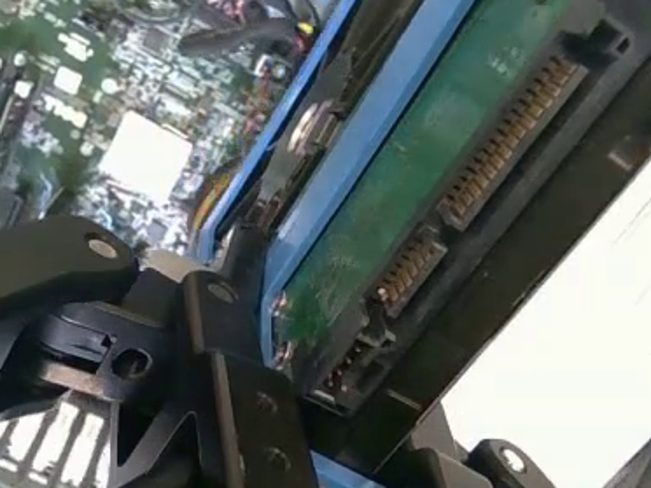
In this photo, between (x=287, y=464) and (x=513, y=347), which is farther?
(x=513, y=347)

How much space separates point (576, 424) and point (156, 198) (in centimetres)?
39.8

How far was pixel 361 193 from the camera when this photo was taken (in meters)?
0.122

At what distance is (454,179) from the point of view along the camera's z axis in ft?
0.325

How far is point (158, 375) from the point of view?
10.9 cm

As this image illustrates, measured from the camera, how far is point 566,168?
93 millimetres

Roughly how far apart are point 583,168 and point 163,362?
0.067 metres

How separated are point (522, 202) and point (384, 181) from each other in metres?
0.027

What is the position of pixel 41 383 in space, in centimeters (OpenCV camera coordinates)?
(-4.4, 2.1, 10.2)

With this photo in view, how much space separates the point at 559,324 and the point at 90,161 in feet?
1.208

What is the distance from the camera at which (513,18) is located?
0.103 metres

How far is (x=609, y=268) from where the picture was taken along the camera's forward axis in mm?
533

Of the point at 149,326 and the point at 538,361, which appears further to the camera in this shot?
the point at 538,361

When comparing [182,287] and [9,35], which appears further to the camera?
[9,35]

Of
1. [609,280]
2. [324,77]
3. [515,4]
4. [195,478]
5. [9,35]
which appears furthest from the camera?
[609,280]

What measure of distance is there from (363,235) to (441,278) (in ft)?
0.061

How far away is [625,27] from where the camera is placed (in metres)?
0.089

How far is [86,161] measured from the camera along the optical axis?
1.453 ft

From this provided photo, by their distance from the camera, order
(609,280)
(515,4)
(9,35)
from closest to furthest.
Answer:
1. (515,4)
2. (9,35)
3. (609,280)

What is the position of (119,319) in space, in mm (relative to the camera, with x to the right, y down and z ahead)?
(-33, 12, 108)

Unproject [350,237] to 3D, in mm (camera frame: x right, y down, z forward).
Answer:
(4, -1, 117)

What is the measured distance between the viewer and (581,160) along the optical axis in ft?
0.305

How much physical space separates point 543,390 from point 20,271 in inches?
21.47
